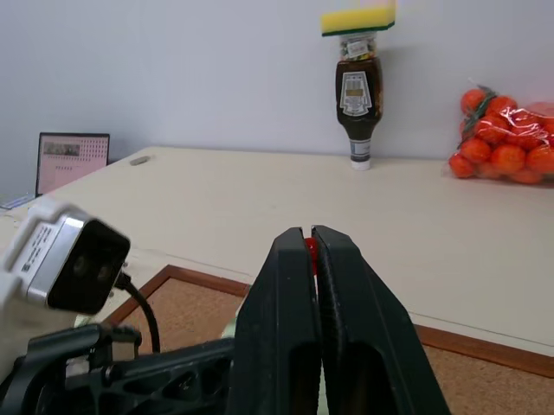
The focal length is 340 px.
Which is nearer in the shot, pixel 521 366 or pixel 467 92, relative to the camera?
pixel 521 366

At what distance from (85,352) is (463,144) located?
557 millimetres

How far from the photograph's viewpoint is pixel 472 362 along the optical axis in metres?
0.252

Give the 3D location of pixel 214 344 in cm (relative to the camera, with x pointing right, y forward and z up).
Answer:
(-2.2, 12.9, -5.3)

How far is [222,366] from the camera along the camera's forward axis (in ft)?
0.399

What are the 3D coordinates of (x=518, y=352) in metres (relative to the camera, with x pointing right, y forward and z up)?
(0.186, 0.250, -0.109)

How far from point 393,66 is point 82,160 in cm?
89.0

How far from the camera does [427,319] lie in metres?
0.303

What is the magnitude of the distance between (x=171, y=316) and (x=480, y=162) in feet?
1.584

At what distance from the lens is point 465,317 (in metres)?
0.299

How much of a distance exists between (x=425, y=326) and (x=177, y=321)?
0.758 ft

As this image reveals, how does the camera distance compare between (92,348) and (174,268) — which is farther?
(174,268)

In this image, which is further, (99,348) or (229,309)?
(229,309)

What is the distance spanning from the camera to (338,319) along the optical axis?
0.063 metres

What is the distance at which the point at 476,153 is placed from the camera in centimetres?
50.2

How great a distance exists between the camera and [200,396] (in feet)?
0.389

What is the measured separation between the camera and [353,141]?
1.977 ft
